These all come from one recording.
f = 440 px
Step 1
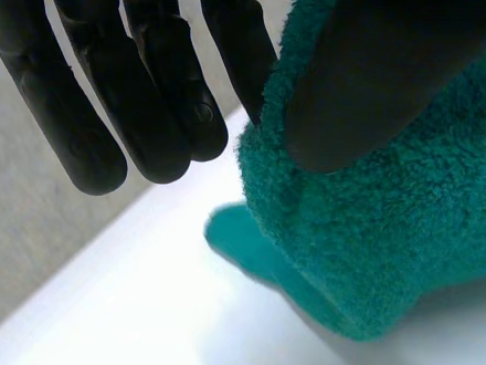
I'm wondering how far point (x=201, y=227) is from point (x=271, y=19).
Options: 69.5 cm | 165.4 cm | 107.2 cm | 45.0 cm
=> 45.0 cm
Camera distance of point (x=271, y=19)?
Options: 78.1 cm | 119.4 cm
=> 78.1 cm
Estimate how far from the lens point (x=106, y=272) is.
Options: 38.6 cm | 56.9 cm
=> 56.9 cm
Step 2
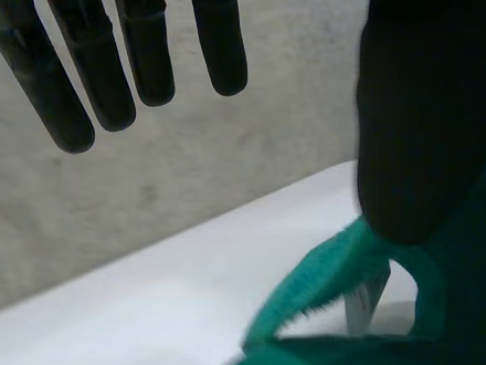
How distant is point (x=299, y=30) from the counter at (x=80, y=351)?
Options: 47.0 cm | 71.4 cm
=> 71.4 cm
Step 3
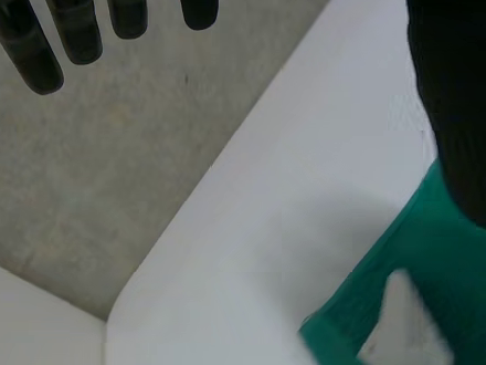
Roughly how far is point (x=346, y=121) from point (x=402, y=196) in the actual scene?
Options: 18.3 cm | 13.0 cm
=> 13.0 cm
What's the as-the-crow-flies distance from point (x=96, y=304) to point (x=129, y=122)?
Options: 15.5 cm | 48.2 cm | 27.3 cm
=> 27.3 cm
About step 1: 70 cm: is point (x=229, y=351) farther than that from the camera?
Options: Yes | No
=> No
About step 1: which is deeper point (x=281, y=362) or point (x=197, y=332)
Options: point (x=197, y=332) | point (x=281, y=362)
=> point (x=197, y=332)
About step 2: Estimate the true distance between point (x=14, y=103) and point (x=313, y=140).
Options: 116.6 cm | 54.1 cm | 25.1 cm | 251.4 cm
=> 54.1 cm
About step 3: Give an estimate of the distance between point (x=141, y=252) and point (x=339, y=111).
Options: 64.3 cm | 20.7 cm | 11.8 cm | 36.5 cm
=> 36.5 cm
